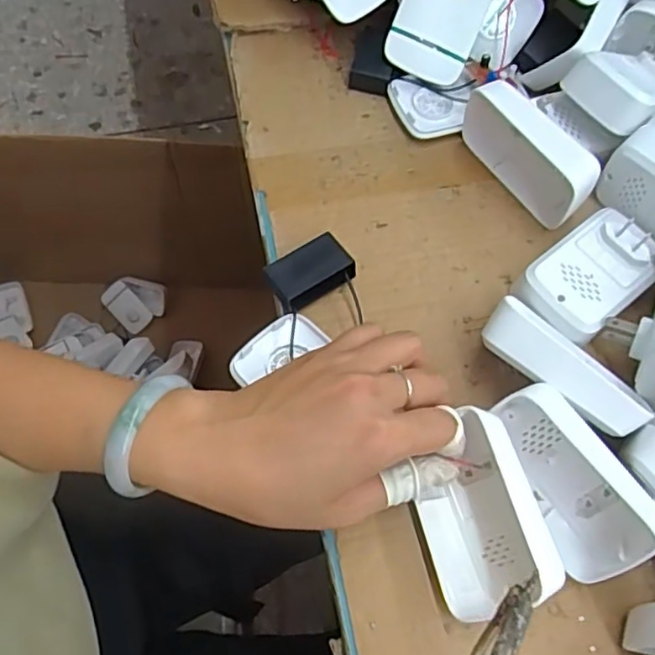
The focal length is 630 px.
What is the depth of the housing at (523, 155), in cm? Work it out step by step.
Edge pixels: (471, 94), (581, 204)
True span: about 10.0 cm
Span in pixels = sqrt((581 - 471)^2 + (204 - 94)^2) = 156 px
Distance from the camera = focal length * true span / span in pixels = 630 * 10.0 / 156 = 40.4 cm
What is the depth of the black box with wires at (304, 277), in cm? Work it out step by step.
Edge pixels: (274, 293), (346, 250)
True span: about 5.1 cm
Span in pixels = sqrt((346 - 274)^2 + (293 - 250)^2) = 84 px
Distance from the camera = focal length * true span / span in pixels = 630 * 5.1 / 84 = 38.2 cm
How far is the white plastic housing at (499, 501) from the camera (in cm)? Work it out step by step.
Edge pixels: (458, 408), (539, 605)
True span: about 10.6 cm
Span in pixels = sqrt((539 - 458)^2 + (605 - 408)^2) = 213 px
Distance from the camera = focal length * true span / span in pixels = 630 * 10.6 / 213 = 31.4 cm
